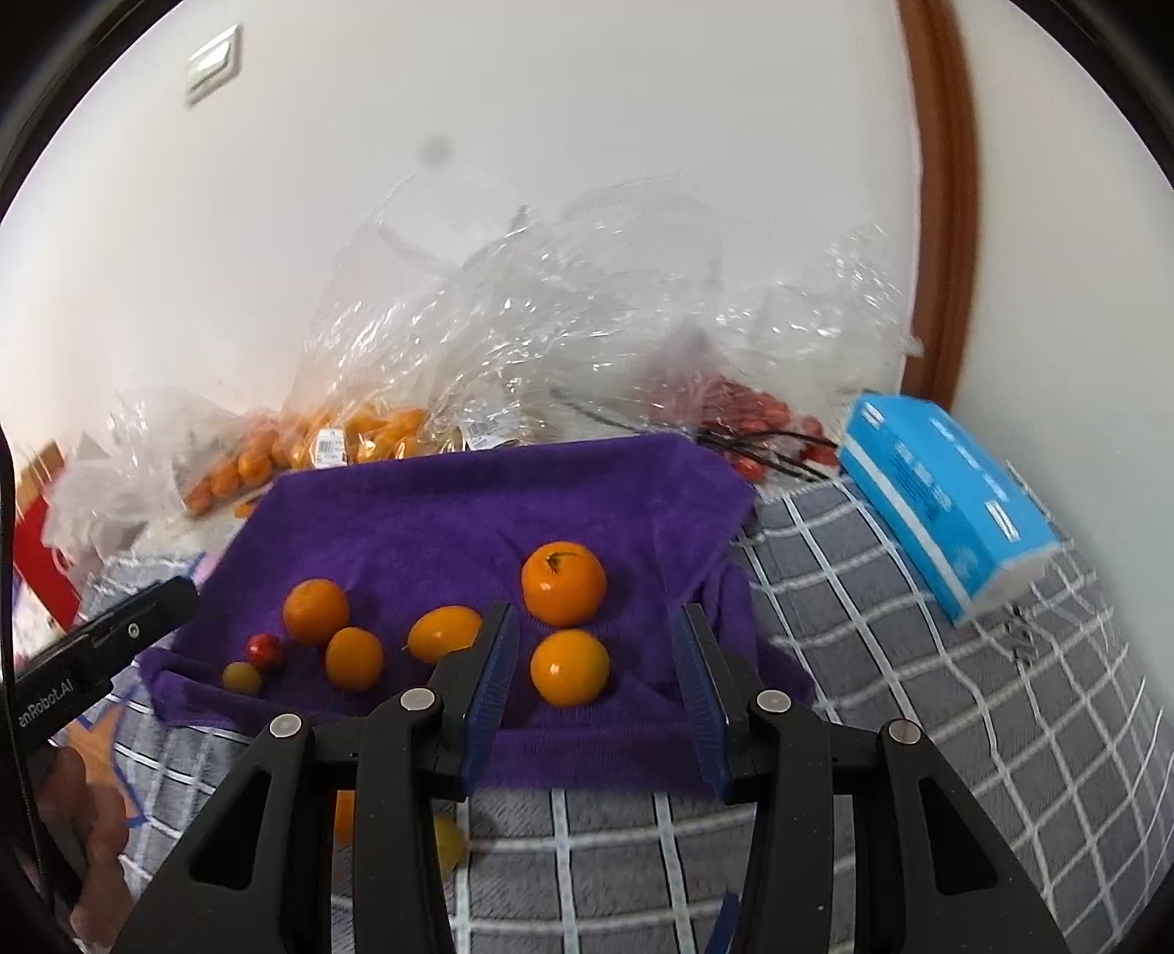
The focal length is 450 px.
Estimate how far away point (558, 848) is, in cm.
14.0
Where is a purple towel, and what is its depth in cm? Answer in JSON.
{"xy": [413, 538], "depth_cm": 29.0}
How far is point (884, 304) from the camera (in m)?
0.302
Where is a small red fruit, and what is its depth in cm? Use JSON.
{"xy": [263, 650], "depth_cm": 19.3}
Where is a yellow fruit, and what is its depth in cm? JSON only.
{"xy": [442, 630], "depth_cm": 19.6}
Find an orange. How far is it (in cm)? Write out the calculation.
Position in the image: (564, 581)
Opposite edges: (522, 584), (606, 584)
Span in the image = 606 − 522 = 84 px
Actual span ≈ 4.1 cm
Depth = focal length × actual span ÷ span in the image = 450 × 4.1 ÷ 84 = 22.0 cm
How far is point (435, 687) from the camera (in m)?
0.080
